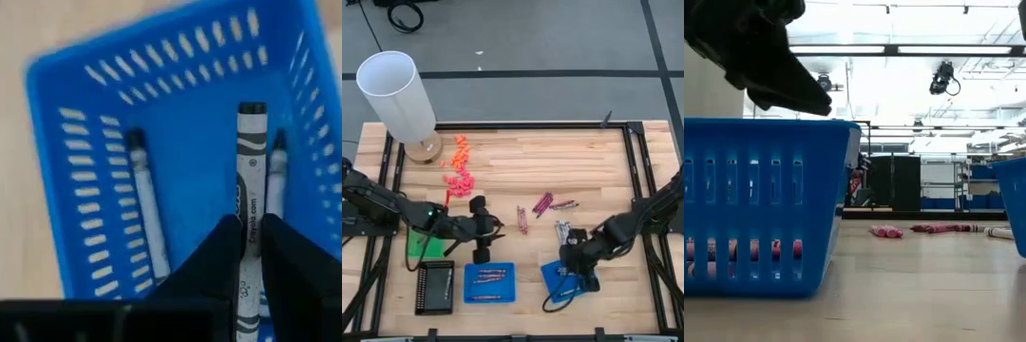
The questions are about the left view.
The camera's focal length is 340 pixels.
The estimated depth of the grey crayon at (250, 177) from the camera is 100 mm.
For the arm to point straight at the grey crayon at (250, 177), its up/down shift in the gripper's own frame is 18 mm up.
